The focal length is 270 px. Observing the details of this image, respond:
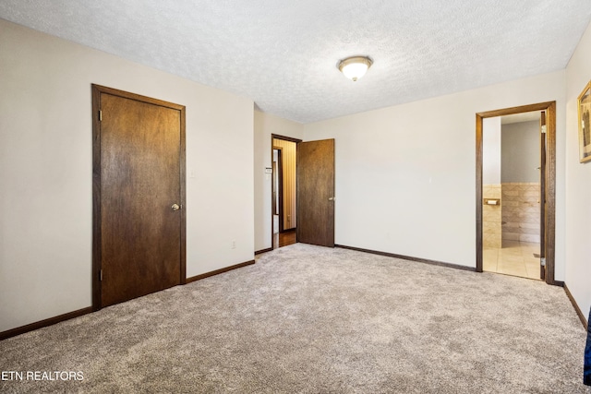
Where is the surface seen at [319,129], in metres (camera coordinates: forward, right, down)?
(5.47, 0.50, -1.38)

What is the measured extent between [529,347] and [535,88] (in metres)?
3.02

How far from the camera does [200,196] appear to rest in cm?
345

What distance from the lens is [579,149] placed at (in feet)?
7.91

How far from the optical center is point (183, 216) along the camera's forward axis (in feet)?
10.7

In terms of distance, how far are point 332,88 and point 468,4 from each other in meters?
1.86

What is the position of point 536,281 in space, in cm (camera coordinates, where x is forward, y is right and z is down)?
(326, 294, 104)

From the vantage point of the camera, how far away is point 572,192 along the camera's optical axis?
2729 mm

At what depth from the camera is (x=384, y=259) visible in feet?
14.2

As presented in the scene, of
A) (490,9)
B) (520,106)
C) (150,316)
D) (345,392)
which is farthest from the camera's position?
(520,106)

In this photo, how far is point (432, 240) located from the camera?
4.08 metres

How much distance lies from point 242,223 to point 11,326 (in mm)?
2455

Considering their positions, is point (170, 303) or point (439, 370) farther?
point (170, 303)

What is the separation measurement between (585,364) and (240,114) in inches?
157

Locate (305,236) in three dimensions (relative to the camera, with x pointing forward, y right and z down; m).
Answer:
(5.59, 0.20, 0.83)

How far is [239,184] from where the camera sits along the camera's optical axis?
3.94 meters

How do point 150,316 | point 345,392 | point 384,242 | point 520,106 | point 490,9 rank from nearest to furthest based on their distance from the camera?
point 345,392 → point 490,9 → point 150,316 → point 520,106 → point 384,242

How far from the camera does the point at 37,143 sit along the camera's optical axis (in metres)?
2.26

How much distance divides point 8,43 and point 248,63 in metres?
1.95

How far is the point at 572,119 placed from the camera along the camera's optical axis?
106 inches

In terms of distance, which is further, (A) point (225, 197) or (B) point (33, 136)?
(A) point (225, 197)

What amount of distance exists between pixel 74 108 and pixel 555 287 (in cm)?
541

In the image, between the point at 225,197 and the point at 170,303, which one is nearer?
the point at 170,303
